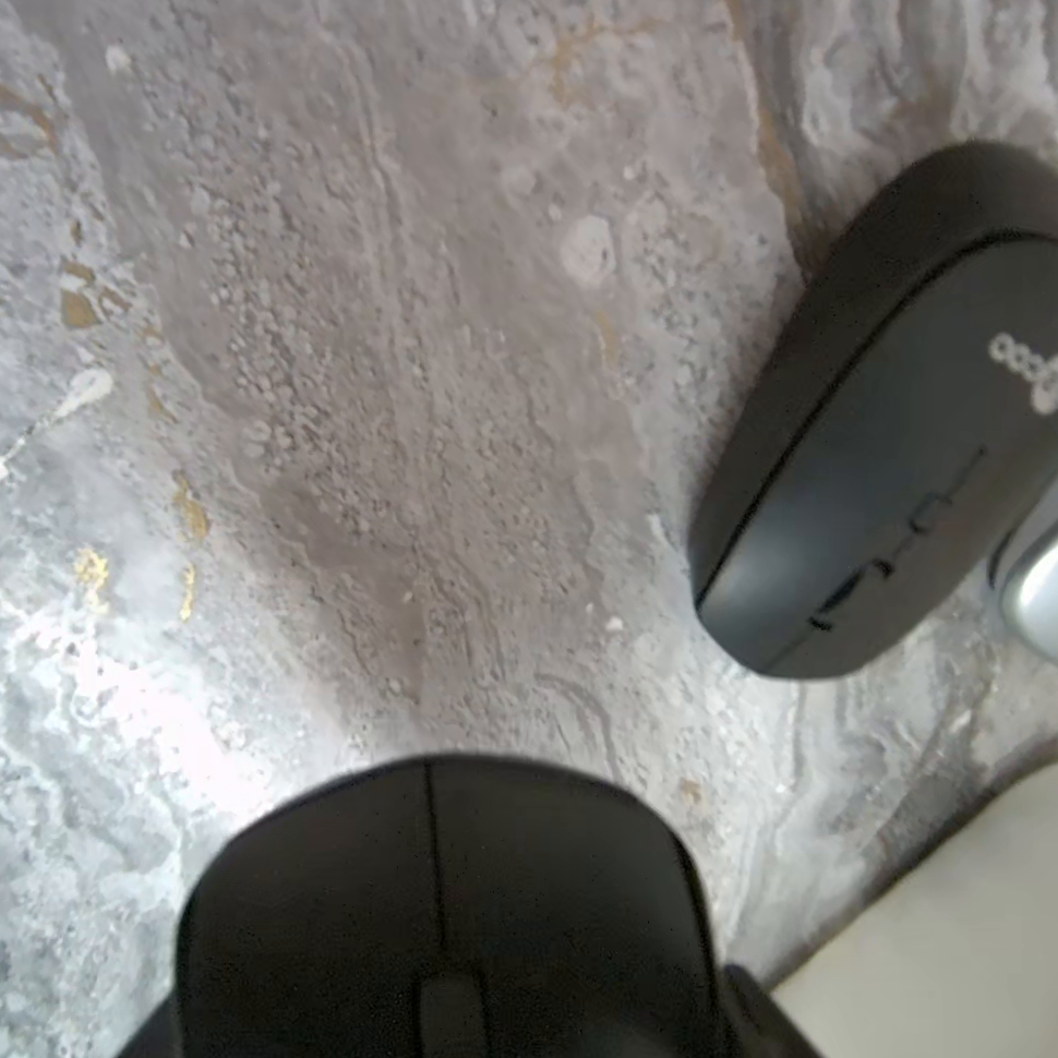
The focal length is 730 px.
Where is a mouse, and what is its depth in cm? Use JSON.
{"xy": [935, 383], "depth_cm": 12.0}
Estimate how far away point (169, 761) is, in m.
0.144
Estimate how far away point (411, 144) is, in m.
0.115
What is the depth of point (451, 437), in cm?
13.4
